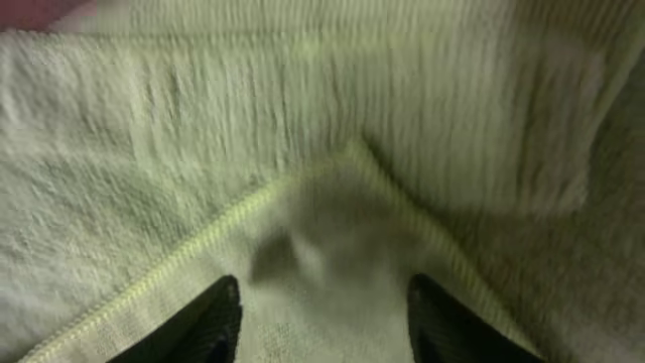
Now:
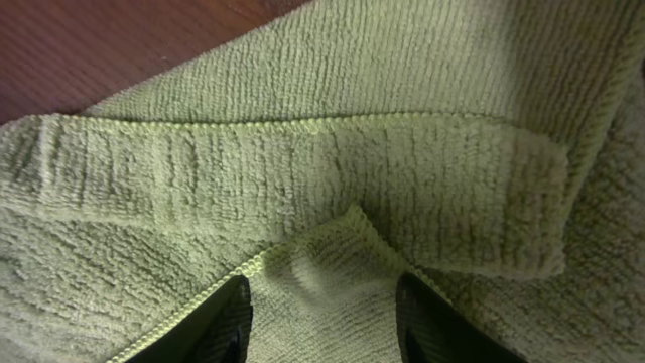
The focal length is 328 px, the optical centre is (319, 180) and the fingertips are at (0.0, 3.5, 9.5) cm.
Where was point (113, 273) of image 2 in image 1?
[92, 213]
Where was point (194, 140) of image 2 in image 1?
[171, 59]
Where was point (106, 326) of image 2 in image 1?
[89, 270]
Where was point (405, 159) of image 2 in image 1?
[411, 76]
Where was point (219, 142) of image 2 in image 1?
[200, 61]
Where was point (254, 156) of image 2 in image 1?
[241, 77]
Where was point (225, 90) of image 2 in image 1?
[203, 0]
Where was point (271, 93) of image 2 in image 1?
[260, 1]
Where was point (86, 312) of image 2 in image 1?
[67, 253]
